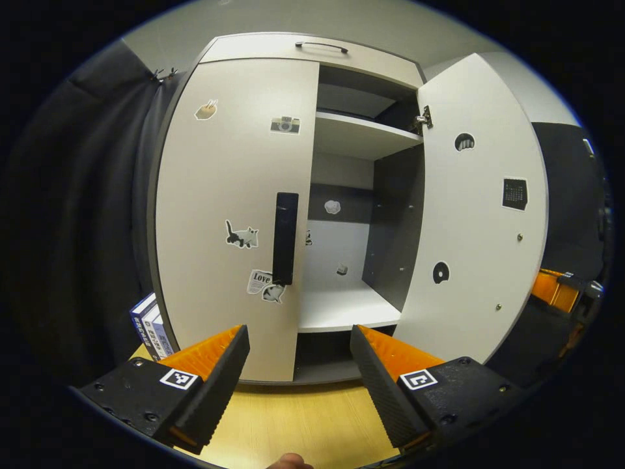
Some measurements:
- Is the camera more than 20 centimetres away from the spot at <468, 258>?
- yes
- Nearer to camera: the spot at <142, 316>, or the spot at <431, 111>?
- the spot at <431, 111>
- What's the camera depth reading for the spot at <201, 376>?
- about 6.7 centimetres
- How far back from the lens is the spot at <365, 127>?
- about 34.3 centimetres
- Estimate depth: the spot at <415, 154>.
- about 39.1 centimetres
